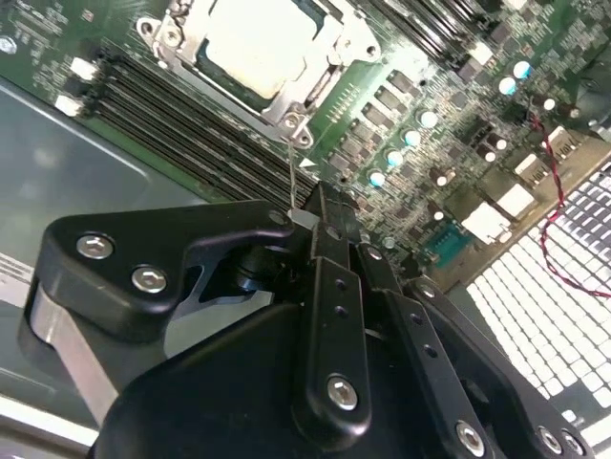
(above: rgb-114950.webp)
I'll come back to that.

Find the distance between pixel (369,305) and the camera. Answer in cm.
Estimated at 10.4 centimeters.
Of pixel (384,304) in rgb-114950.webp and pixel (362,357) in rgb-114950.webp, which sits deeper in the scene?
Pixel (384,304) in rgb-114950.webp is farther.
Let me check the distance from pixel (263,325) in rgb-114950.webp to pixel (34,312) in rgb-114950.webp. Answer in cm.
Around 4.4 centimeters, point to point.
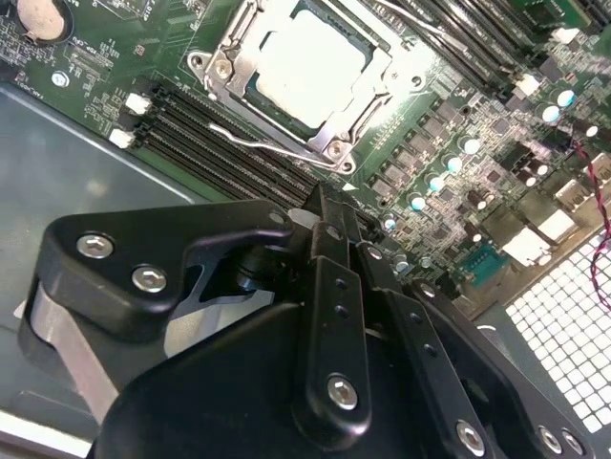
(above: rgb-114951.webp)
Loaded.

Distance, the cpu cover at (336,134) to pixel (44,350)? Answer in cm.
Close to 16.1 centimeters.
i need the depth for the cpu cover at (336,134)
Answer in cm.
The depth is 20.0 centimeters.
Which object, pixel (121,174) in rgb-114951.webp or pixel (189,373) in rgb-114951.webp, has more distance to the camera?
Pixel (121,174) in rgb-114951.webp is the more distant one.
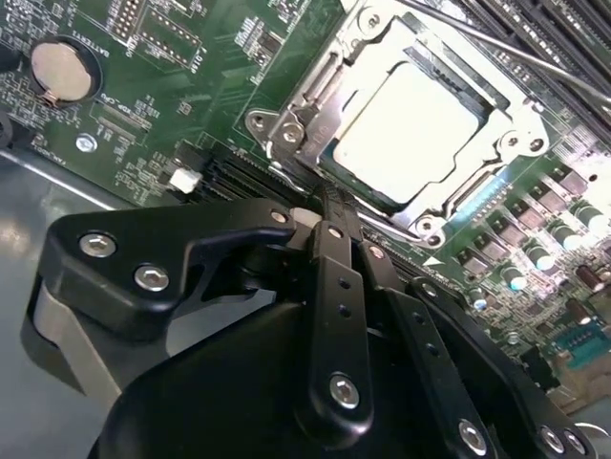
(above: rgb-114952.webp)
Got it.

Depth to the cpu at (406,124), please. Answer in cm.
13.7 centimeters from the camera.
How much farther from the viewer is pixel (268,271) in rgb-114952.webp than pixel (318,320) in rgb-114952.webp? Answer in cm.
3.3 centimeters behind.
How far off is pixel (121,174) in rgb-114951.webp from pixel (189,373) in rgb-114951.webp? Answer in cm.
Just about 16.1 centimeters.
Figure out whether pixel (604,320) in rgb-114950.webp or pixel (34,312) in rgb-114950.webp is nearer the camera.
Pixel (34,312) in rgb-114950.webp.
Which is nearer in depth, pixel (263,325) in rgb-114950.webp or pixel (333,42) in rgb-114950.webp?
Pixel (263,325) in rgb-114950.webp is the nearer one.
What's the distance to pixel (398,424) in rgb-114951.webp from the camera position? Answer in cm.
Approximately 6.9 centimeters.
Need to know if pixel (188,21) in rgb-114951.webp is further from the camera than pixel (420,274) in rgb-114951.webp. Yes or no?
no
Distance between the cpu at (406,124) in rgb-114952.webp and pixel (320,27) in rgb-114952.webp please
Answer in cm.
Roughly 4.5 centimeters in a straight line.
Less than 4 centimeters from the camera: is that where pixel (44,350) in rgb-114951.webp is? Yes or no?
no
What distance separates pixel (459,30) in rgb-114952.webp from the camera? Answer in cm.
12.5 centimeters.
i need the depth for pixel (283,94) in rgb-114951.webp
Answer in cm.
The depth is 18.5 centimeters.
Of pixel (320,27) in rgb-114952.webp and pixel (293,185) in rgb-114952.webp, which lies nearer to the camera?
Pretty sure it's pixel (320,27) in rgb-114952.webp.
